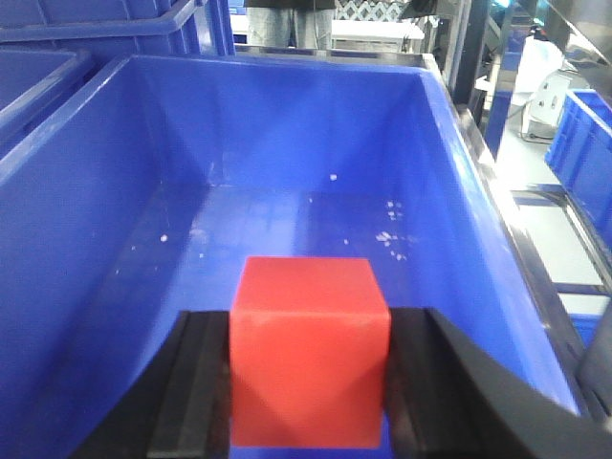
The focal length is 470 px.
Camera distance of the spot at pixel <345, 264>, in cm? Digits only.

12.9

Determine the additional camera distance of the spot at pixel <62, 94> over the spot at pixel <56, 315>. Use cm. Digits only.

9.3

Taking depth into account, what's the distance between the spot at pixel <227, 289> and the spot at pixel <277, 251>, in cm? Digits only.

7.6

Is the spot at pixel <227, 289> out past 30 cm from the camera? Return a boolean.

true

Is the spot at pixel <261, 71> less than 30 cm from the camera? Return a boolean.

false

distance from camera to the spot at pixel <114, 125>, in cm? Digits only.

49.0

